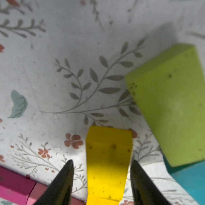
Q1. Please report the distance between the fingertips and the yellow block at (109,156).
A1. Approximately 2.7 centimeters.

